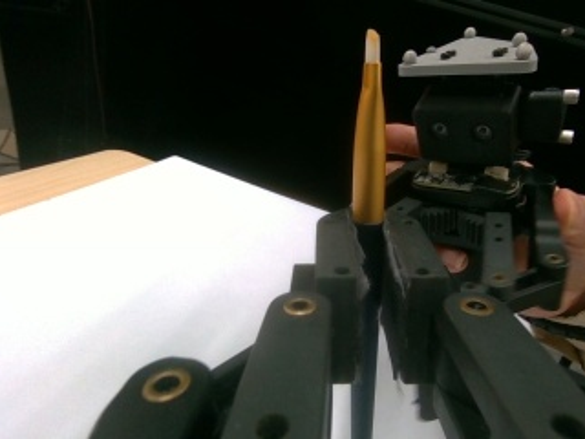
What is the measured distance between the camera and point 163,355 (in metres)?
0.275

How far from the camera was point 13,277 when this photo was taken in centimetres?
31.0

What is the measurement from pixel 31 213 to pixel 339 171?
89.5cm

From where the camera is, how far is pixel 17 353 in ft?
0.835

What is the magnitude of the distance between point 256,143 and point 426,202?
1.103 meters

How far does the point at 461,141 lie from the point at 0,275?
1.088 ft

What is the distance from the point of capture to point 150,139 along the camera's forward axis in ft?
4.663

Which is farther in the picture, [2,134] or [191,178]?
[2,134]

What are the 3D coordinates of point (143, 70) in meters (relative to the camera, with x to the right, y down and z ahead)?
(-0.484, -0.489, 1.334)

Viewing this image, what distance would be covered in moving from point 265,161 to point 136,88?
0.519m

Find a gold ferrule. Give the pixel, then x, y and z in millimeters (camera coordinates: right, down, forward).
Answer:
(366, 138), at (19, -20, 98)

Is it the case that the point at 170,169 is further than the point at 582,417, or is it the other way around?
the point at 170,169

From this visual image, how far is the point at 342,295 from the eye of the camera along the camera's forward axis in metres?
0.073

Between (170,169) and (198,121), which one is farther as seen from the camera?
(198,121)

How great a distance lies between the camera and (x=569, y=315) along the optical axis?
9.33 inches

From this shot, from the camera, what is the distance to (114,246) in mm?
371

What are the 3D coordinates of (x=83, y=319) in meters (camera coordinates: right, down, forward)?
(-0.146, 0.070, 0.289)

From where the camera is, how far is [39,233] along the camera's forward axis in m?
0.363
